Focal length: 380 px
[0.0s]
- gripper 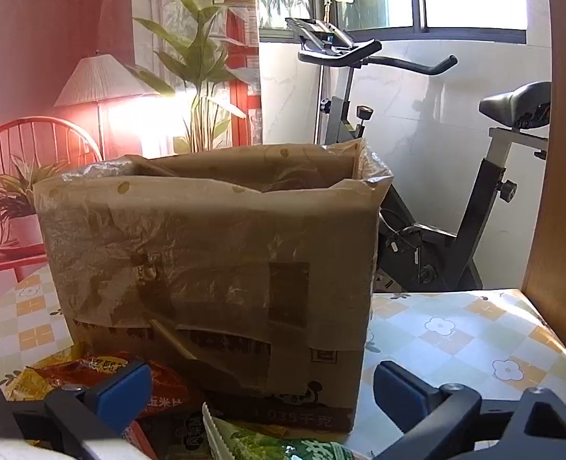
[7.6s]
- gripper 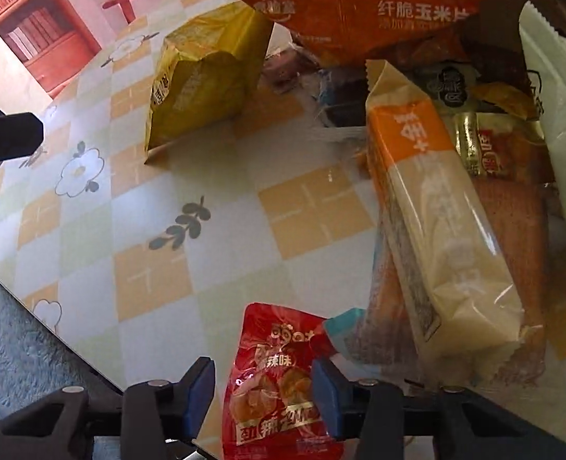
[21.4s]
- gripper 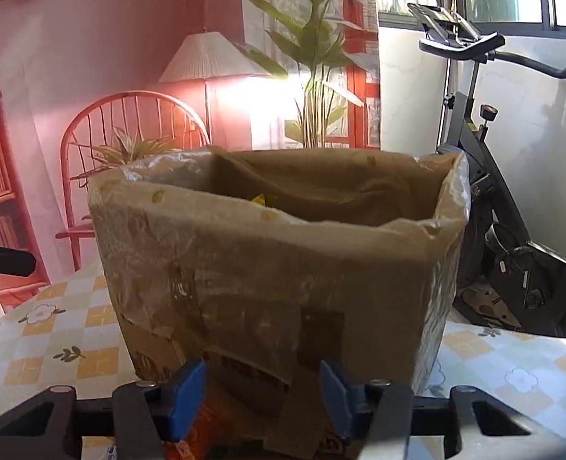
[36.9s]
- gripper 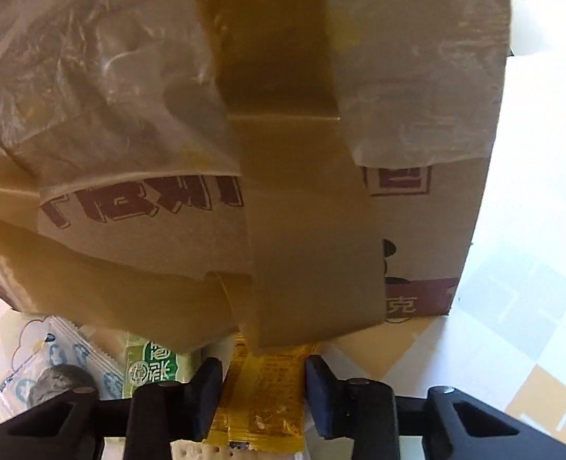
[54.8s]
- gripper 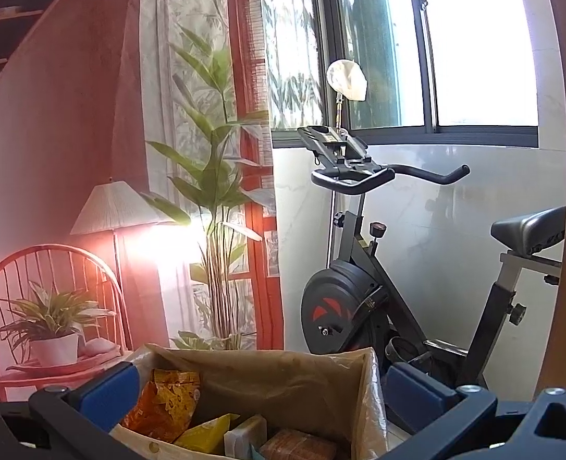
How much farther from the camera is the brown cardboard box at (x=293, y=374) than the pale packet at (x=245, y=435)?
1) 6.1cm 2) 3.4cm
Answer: 1) 6.1cm
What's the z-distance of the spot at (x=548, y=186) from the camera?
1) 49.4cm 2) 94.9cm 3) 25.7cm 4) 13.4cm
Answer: 2) 94.9cm
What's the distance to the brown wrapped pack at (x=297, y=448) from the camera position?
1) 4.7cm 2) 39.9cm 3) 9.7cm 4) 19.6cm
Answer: 2) 39.9cm
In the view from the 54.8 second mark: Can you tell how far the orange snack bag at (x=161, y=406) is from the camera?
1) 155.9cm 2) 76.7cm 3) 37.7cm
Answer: 3) 37.7cm
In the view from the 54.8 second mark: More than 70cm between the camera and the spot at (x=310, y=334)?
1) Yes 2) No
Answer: 1) Yes
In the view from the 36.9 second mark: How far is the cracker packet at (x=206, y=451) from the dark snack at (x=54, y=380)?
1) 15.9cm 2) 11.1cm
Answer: 2) 11.1cm
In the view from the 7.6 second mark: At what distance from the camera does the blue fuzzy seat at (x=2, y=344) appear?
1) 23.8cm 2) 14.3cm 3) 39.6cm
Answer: 1) 23.8cm
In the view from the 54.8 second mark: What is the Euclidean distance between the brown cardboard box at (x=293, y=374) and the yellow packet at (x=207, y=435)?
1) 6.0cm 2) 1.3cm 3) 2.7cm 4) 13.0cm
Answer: 4) 13.0cm
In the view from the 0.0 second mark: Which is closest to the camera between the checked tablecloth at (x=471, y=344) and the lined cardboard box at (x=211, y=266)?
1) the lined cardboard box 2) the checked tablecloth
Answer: 1) the lined cardboard box
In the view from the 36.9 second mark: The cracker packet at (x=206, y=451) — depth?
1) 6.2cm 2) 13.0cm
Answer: 2) 13.0cm
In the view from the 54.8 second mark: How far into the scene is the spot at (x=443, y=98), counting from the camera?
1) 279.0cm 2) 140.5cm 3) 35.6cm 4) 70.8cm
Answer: 2) 140.5cm
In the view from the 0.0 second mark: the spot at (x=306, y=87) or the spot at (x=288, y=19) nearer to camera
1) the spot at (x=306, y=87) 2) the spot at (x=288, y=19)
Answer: 2) the spot at (x=288, y=19)
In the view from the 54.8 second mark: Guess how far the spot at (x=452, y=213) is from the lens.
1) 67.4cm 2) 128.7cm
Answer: 2) 128.7cm
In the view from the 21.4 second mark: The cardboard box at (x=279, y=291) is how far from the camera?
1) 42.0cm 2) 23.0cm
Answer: 2) 23.0cm
